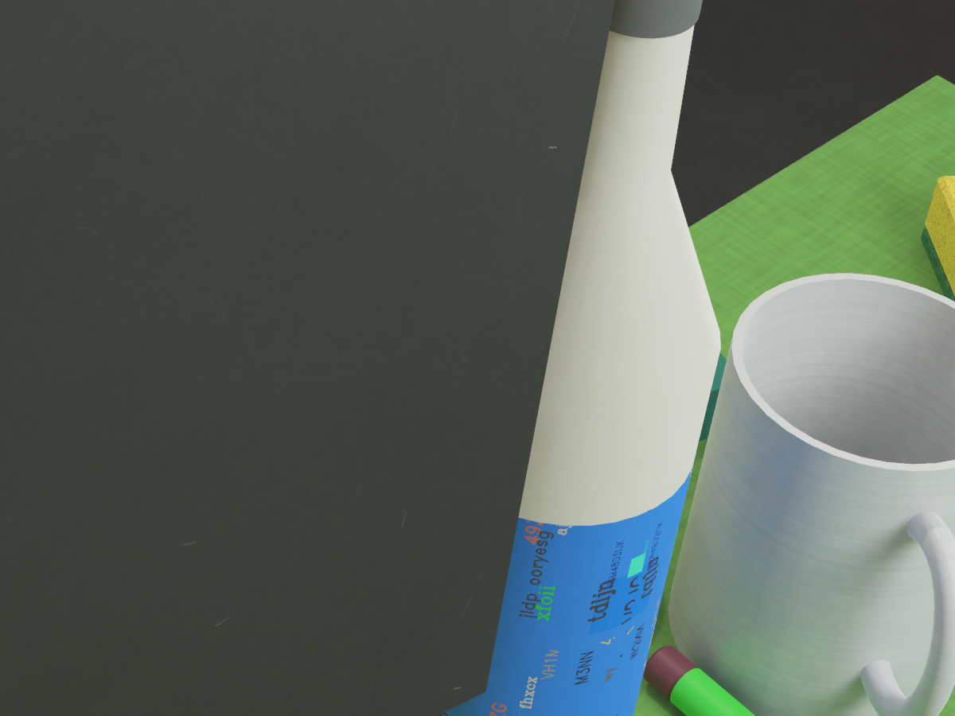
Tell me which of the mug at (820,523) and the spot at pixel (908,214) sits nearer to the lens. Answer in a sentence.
Out of the mug at (820,523) and the spot at pixel (908,214), closest to the camera is the mug at (820,523).

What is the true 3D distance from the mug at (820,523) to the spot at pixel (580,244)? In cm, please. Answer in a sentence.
distance from the mug at (820,523) to the spot at pixel (580,244) is roughly 18.0cm

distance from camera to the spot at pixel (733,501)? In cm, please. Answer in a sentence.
Judging by eye, the spot at pixel (733,501) is 83.3cm from the camera.

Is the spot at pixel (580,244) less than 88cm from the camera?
Yes.

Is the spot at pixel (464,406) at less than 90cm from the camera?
Yes.

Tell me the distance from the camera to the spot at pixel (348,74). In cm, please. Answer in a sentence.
The photo places the spot at pixel (348,74) at a depth of 51.2cm.

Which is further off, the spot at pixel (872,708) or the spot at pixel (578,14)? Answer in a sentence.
Of the pair the spot at pixel (872,708) and the spot at pixel (578,14), the one farther out is the spot at pixel (872,708).

